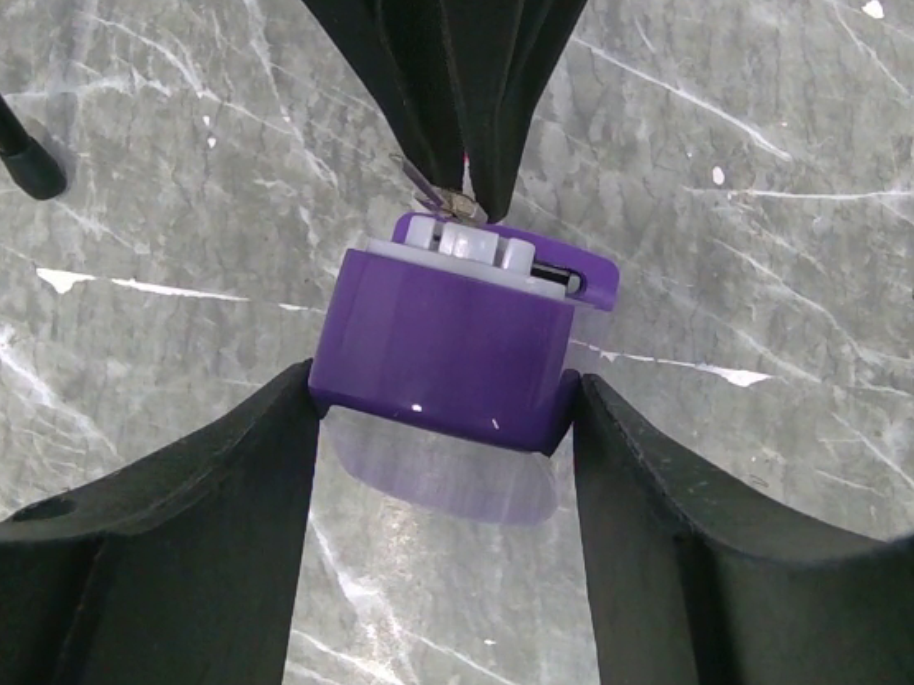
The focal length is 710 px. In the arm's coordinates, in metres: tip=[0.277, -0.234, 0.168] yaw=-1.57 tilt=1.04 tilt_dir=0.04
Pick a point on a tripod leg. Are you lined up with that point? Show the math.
Tripod leg: pixel (38, 175)
Spot straight below the gripper: (451, 385)
Offset right in the image ≈ -0.195 m
Offset up in the image ≈ 0.094 m
Image right, in the arm's axes = (cos(yaw), sin(yaw)) = (cos(-1.57), sin(-1.57)) = (0.001, -1.000)
Image up, in the arm's axes = (-sin(yaw), cos(yaw)) = (1.000, 0.001)
Move = offset right × image right + offset up × image up = -0.195 × (0.001, -1.000) + 0.094 × (1.000, 0.001) = (0.094, 0.195) m
New position = tip + move = (0.277, -0.234) + (0.094, 0.195) = (0.371, -0.039) m
Distance to move = √(0.094² + 0.195²) = 0.216 m
Lined up (within 0.02 m)? 0.216 ≥ 0.02, so no
